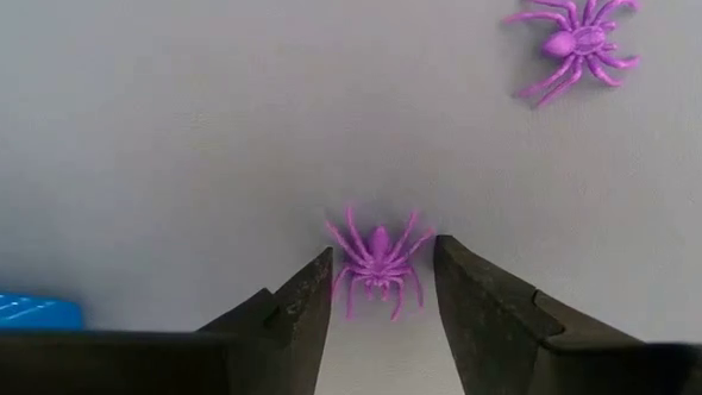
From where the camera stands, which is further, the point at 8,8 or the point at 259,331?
the point at 8,8

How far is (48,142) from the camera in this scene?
100 millimetres

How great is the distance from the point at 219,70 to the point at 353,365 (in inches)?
3.50

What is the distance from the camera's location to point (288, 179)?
0.10m

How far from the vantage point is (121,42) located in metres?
0.10

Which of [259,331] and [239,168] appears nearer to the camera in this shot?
[259,331]

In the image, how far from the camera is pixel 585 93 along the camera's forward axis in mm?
95

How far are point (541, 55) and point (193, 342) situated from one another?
9.7 cm

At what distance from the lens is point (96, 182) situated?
10.2 centimetres

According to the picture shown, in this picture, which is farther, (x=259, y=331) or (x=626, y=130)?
(x=626, y=130)

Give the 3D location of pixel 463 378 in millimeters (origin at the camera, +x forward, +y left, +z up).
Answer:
(92, -27, -44)

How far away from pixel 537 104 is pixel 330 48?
0.05m

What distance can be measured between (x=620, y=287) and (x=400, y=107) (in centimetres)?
7.8

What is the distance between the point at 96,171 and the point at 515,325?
0.11m

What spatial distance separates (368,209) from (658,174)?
0.07 metres

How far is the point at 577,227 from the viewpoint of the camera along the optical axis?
4.02 inches

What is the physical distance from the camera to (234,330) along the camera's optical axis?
61 millimetres

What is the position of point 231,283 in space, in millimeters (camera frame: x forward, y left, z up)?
(107, 34, -24)

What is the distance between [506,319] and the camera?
2.72 inches

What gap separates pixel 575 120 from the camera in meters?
0.10

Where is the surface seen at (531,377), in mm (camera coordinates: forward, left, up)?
(62, -29, -29)
